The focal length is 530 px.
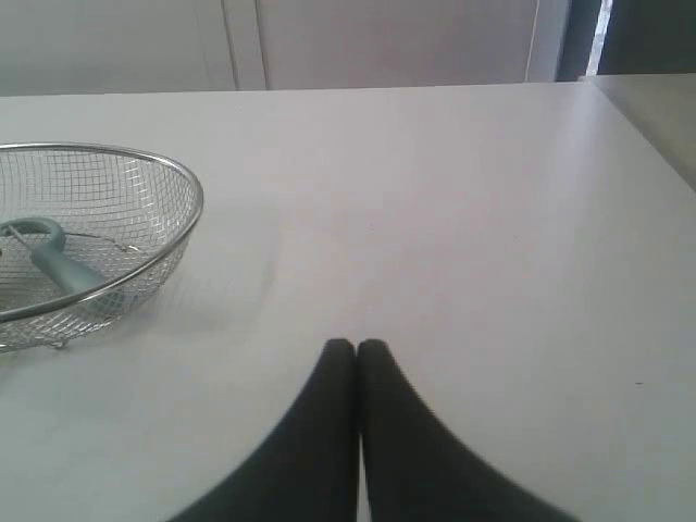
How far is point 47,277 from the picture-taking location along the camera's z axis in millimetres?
393

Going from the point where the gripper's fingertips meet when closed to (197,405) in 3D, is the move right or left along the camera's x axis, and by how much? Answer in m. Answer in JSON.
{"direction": "left", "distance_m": 0.085}

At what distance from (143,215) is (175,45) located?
70.4cm

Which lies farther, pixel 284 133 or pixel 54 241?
pixel 284 133

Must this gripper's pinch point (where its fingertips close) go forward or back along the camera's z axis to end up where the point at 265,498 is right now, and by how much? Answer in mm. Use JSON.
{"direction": "back", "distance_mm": 56}

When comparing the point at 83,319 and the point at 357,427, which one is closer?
the point at 357,427

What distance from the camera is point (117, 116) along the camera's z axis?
0.646 m

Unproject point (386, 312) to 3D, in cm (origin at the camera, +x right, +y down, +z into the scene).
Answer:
(2.6, 4.9, 35.4)

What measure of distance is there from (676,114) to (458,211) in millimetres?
335

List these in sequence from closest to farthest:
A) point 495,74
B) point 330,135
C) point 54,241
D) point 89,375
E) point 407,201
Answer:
point 89,375, point 54,241, point 407,201, point 330,135, point 495,74

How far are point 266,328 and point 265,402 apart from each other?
0.191 feet

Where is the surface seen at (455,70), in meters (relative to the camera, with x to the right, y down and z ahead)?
(0.211, -0.329, 1.055)

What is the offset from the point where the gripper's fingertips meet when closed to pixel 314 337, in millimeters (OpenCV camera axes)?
(-22, 29, 218)

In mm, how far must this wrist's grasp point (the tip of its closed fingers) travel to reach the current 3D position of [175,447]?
196

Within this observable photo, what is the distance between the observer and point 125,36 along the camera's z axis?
101.0 cm

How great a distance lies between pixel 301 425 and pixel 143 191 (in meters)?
0.386

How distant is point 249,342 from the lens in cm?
33.7

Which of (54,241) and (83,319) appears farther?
(54,241)

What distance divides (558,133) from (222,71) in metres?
0.707

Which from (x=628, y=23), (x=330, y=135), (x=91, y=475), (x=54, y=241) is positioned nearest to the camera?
(x=91, y=475)

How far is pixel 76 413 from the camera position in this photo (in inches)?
11.71

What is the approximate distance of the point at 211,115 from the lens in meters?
0.639

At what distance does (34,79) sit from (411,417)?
119.8 centimetres

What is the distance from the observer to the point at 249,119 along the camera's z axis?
0.629m

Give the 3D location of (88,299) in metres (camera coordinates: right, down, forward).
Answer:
(-0.140, 0.033, 0.293)

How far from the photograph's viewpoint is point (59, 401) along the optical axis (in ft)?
1.000

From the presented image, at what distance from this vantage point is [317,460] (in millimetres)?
73
